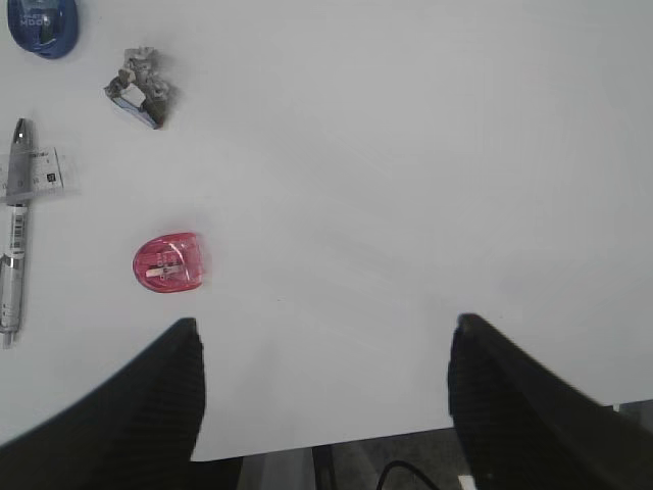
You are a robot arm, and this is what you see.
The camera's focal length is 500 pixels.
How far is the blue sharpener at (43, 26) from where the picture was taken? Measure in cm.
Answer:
30.4 cm
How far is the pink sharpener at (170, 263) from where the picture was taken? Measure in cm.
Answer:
32.0 cm
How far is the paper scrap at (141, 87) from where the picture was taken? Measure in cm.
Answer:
30.5 cm
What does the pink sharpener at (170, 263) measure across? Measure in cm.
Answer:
4.2 cm
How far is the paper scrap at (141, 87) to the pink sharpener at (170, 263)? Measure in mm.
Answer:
110 mm
